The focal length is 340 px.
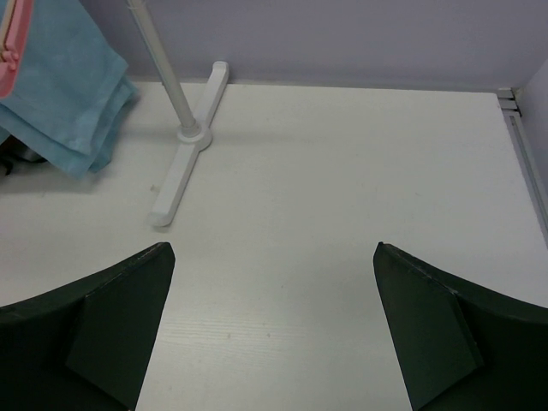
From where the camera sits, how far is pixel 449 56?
0.624 meters

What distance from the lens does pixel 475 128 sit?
24.12 inches

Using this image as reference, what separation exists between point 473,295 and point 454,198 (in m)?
0.520

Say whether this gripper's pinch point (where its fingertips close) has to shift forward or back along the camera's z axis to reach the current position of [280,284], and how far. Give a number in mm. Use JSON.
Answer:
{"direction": "forward", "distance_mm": 332}

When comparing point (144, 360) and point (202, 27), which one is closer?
point (144, 360)

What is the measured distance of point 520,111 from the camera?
0.660 meters

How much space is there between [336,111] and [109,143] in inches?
16.89

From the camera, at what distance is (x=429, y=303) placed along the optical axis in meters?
0.095

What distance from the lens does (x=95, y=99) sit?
57.0 cm

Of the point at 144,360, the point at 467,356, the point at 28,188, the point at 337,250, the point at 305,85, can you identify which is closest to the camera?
the point at 467,356

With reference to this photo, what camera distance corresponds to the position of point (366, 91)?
26.20 inches

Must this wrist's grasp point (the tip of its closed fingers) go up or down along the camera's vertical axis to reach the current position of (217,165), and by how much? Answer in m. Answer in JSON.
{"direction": "up", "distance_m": 0.088}

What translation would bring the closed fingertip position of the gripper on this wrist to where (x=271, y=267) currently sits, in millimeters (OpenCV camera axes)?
(0, 72, 344)

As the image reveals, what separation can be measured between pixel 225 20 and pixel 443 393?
0.657 m

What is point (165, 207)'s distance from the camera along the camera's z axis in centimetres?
52.9

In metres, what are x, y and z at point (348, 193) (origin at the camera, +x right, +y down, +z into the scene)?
(0.127, -0.017, 0.551)

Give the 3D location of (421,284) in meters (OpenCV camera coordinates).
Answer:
(0.045, 0.024, 0.099)

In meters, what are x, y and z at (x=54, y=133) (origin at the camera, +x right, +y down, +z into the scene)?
(-0.316, -0.103, 0.487)

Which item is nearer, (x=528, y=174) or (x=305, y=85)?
(x=528, y=174)

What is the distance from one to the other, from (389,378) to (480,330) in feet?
1.343

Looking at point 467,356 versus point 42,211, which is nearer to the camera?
point 467,356

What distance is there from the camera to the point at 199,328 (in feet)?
1.496

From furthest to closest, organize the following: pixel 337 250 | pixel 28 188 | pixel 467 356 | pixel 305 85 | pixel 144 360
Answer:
pixel 305 85 → pixel 28 188 → pixel 337 250 → pixel 144 360 → pixel 467 356

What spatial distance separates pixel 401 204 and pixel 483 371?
49.6 cm

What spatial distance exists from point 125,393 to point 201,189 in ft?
1.555

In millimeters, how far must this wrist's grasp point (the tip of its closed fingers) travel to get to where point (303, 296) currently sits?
343

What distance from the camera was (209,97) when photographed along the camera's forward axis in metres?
0.643
